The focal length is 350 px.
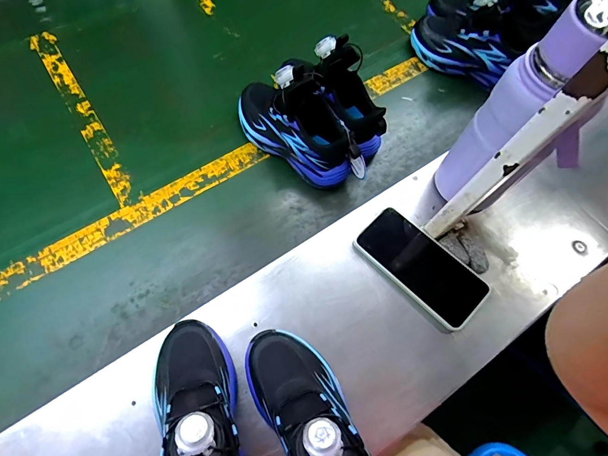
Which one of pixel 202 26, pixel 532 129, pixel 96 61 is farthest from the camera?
pixel 202 26

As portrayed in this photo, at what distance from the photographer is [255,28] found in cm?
65.6

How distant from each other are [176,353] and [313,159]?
0.30 metres

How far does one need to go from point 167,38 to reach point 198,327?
54.5cm

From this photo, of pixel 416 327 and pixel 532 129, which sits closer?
pixel 532 129

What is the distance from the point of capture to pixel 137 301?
1.416ft

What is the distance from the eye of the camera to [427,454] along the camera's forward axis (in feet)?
1.36

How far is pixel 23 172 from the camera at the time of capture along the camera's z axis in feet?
1.62

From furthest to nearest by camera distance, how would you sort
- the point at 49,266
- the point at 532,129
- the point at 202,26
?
the point at 202,26 > the point at 49,266 > the point at 532,129

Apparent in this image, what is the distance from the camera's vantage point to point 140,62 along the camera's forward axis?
23.57 inches

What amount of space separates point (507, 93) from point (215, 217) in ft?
1.21

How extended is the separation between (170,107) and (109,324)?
1.144 feet

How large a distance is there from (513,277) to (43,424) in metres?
0.57

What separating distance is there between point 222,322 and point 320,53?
1.224 feet

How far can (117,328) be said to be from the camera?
41.6 cm

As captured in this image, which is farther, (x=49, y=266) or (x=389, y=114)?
(x=389, y=114)

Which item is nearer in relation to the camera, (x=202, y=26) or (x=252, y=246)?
(x=252, y=246)

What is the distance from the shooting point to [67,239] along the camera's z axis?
0.45 metres

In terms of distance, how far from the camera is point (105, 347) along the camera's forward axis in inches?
15.91

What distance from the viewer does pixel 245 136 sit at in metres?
0.55

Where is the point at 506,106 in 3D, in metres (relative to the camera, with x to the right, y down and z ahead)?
(0.197, -0.119, 0.369)

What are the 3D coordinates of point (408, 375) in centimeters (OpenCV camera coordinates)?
(11.6, 16.8, 41.5)

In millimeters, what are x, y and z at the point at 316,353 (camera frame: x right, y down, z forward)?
(12, 138, 389)
